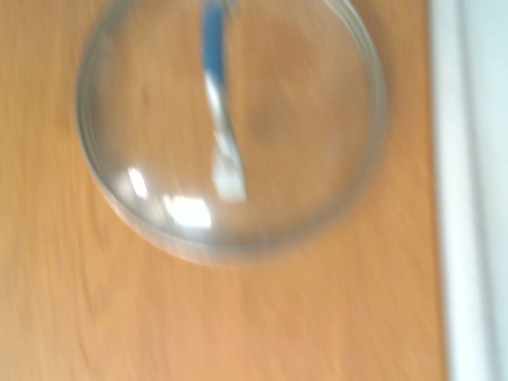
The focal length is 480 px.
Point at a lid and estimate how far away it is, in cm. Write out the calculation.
Pixel: (232, 119)
Edges: (78, 130), (383, 130)
Apparent span = 383 - 78 = 305 px
Actual span: about 16.5 cm
Depth = focal length * actual span / apparent span = 480 * 16.5 / 305 = 26.0 cm
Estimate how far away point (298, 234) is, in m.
0.26
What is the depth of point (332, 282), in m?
0.25
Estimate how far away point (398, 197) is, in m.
0.26
